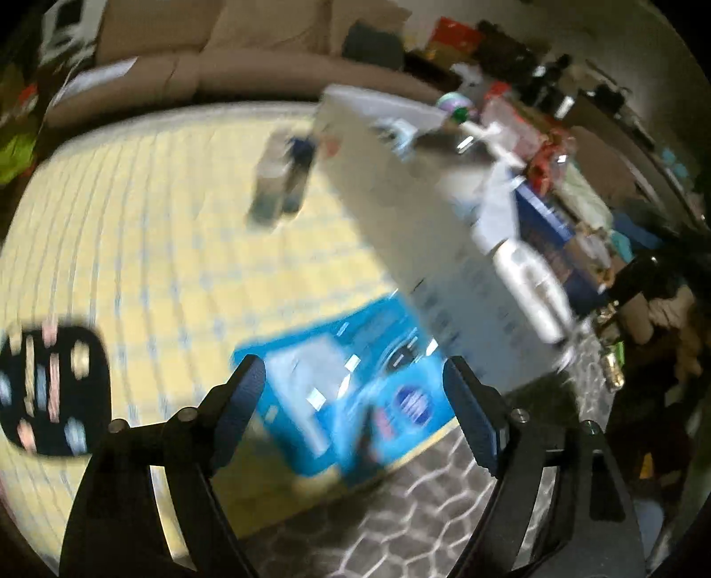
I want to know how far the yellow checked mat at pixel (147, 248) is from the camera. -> About 8 in.
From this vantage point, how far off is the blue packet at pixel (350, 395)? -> About 7 in.
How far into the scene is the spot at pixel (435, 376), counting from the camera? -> About 9 in.
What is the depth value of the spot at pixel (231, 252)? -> About 9 in.
